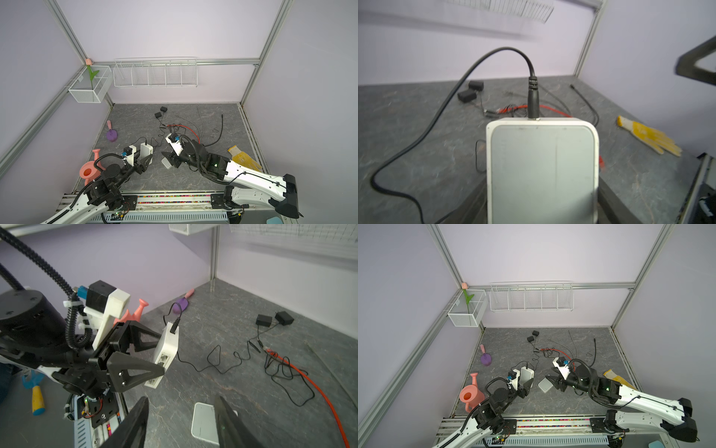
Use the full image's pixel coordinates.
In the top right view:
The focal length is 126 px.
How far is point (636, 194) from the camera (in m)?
0.31
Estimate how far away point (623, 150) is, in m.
0.42
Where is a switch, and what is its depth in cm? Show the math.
Position in the image: (542, 170)
Edge pixels: (486, 170), (598, 170)
Size in pixels = 598 - 486 = 112 px
Real size ≈ 6.9 cm
Distance = focal length × real size / size in pixels = 126 × 6.9 / 112 = 7.8 cm
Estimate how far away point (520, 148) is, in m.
0.08
